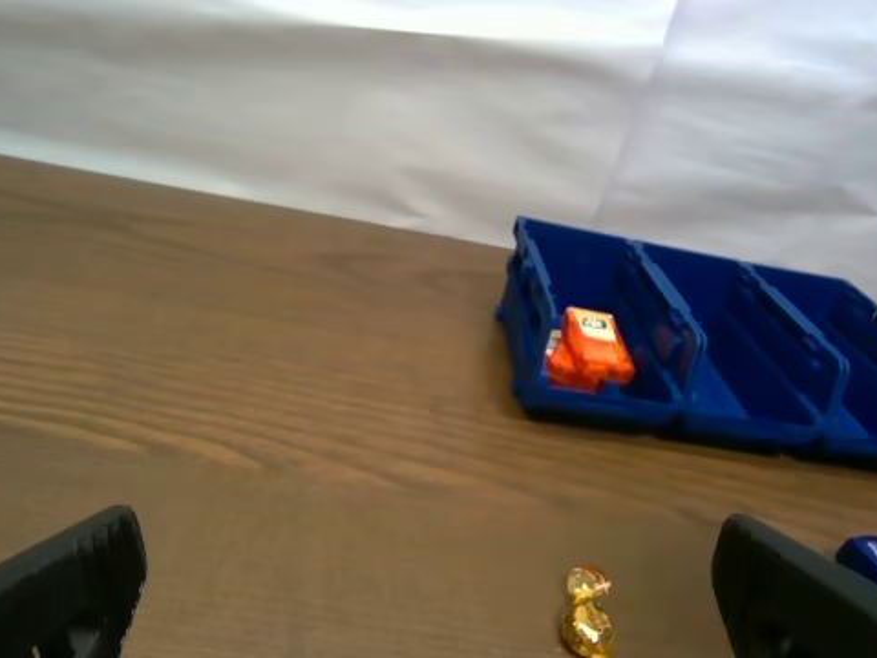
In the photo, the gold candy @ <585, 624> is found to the right of the gripper.
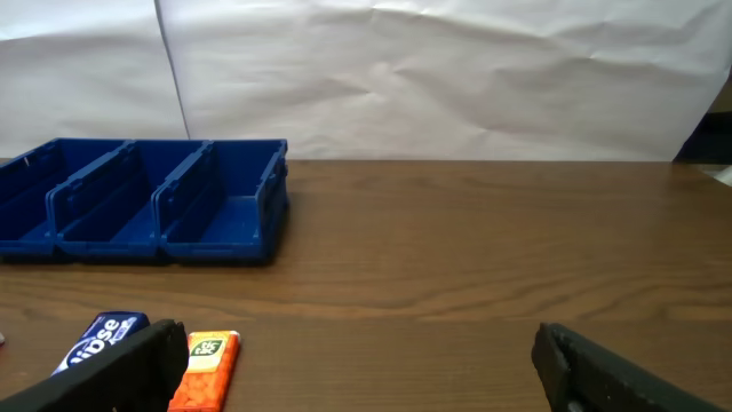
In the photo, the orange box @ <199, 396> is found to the left of the gripper.
